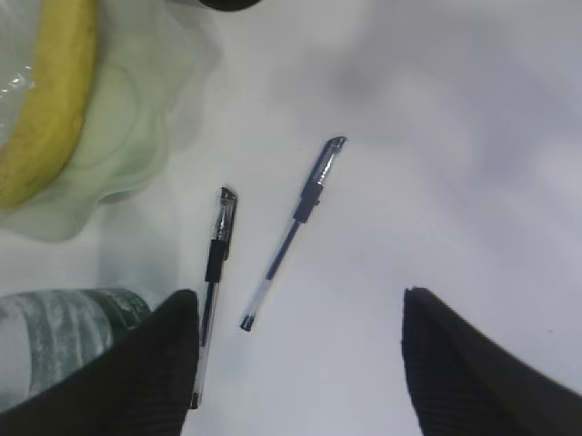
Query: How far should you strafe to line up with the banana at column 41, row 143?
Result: left by 0.18m
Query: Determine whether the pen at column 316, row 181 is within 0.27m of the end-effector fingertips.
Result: yes
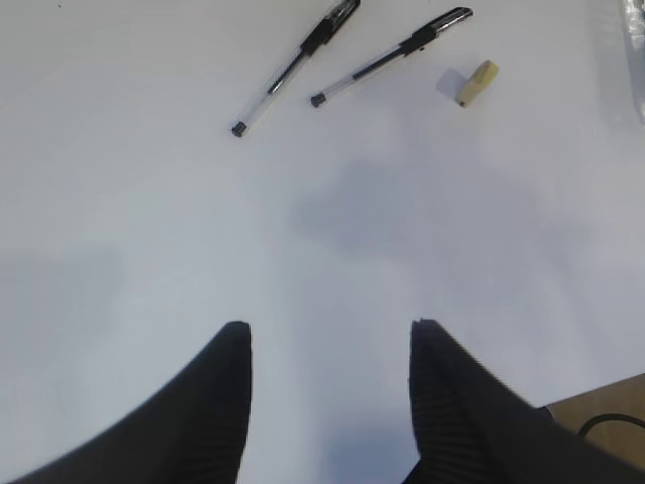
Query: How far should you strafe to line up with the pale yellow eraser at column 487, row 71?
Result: right by 0.11m
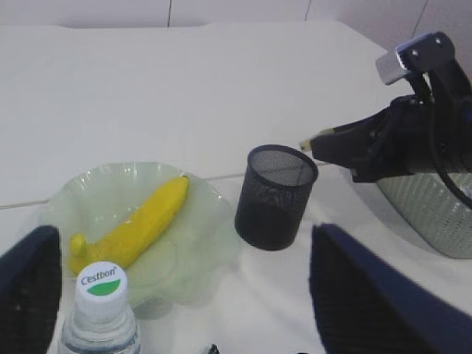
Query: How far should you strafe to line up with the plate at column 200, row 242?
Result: right by 0.02m
